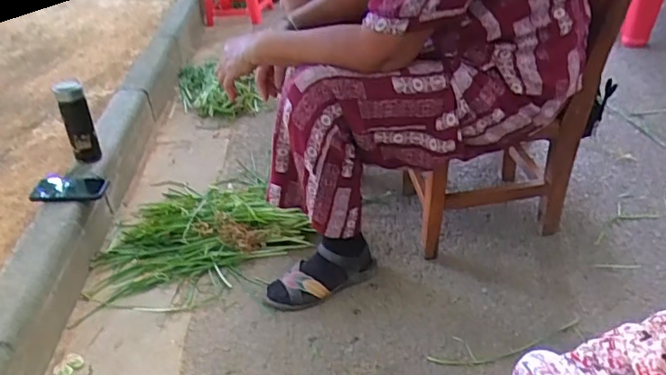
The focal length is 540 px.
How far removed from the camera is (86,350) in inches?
41.41

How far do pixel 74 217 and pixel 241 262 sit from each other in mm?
377

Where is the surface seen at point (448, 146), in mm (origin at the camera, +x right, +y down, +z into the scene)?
(194, -69, 918)

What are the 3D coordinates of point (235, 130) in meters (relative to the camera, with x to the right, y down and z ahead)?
(-0.315, -0.186, 1.768)

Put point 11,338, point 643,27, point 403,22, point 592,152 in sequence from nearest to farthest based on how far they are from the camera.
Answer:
point 403,22 < point 11,338 < point 592,152 < point 643,27

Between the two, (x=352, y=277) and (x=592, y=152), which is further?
(x=592, y=152)

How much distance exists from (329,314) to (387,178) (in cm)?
45.5

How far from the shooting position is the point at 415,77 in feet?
2.926

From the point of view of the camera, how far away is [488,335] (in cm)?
98.8

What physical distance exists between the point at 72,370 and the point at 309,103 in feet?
2.196

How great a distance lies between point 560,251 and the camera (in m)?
1.192

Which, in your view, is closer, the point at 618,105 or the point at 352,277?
the point at 352,277

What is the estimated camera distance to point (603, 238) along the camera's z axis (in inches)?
47.63

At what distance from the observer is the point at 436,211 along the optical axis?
1091 mm

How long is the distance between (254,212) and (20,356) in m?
0.531

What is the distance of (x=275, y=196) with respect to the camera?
1.021m

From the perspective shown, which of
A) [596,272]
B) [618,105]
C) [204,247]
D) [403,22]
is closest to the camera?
[403,22]

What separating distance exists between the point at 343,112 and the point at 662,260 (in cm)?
73.6

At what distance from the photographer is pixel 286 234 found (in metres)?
1.258

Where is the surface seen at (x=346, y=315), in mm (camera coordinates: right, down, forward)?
(25, 250, 1059)

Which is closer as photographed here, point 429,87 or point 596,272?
point 429,87

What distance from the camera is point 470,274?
1.140 m

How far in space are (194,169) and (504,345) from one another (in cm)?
98.3
